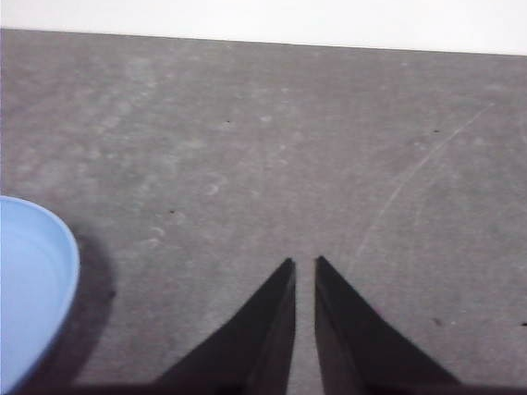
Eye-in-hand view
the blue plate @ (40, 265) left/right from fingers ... 0.166 m left
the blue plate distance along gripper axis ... 0.120 m
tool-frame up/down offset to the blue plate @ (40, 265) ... 0.077 m down
